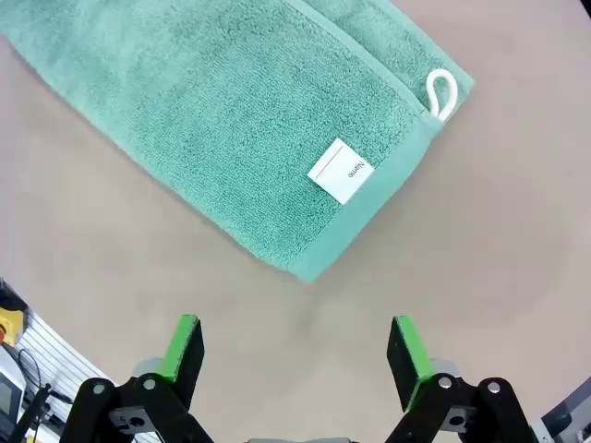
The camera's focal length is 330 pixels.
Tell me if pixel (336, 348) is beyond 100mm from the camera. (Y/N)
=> Y
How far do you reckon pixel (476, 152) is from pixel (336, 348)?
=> 195mm
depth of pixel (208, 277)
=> 252mm
